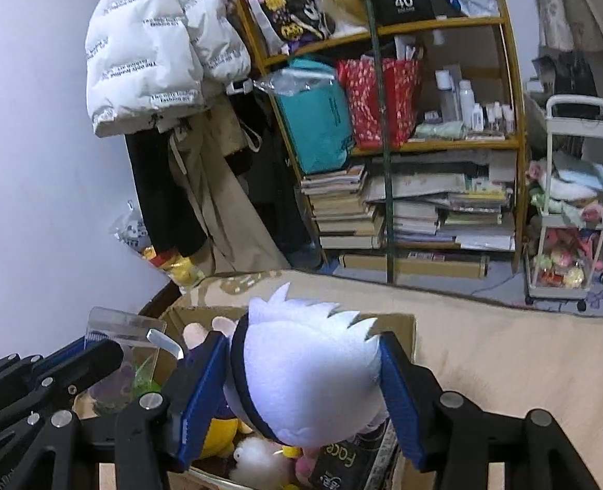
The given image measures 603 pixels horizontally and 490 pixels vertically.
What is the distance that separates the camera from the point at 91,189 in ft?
3.162

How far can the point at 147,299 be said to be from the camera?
1.207 m

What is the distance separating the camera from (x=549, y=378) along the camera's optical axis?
0.732 ft

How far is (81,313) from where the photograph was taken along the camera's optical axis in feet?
3.169

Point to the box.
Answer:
(402, 327)

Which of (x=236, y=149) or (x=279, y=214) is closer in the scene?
(x=236, y=149)

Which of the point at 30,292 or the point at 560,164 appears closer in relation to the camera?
the point at 560,164

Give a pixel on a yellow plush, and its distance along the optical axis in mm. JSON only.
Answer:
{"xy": [220, 434], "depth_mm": 242}

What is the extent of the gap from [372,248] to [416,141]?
1.278ft

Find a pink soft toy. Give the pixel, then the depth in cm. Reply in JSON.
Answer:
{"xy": [303, 467], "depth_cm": 20.5}

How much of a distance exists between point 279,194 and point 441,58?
737 mm

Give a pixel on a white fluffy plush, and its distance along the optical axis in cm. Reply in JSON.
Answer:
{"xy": [259, 465], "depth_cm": 21.2}

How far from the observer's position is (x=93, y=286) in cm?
100.4

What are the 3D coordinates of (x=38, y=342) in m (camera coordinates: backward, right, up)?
(-0.818, -0.941, -0.338)

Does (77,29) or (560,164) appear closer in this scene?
(560,164)

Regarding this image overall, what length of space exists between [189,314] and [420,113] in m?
0.898

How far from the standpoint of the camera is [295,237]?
1.174 meters

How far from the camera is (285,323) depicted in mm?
107

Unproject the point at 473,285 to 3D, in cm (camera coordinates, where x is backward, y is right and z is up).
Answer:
(-89.0, 53.6, -12.1)

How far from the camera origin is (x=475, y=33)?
28.43 inches

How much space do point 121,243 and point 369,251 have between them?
0.912 meters
